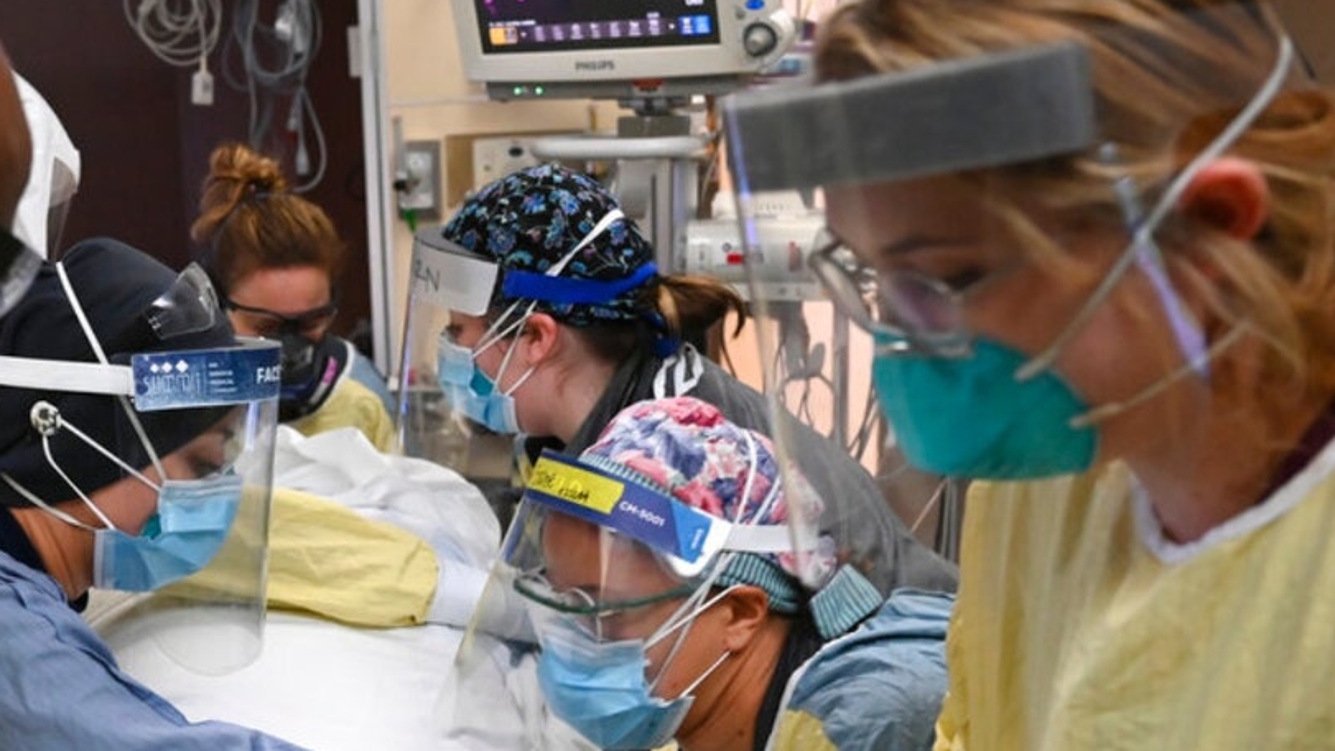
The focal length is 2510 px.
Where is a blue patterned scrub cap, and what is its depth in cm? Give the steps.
Pixel: (550, 233)
Endpoints: (471, 196), (655, 295)
Size in pixels = sqrt((655 - 471)^2 + (295 - 196)^2) = 209 px
Real size: about 19.8 cm
Depth = focal length * real size / size in pixels = 2510 * 19.8 / 209 = 237.8 cm
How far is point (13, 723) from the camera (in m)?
1.58
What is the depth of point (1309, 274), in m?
1.14
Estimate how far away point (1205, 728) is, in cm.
118.7
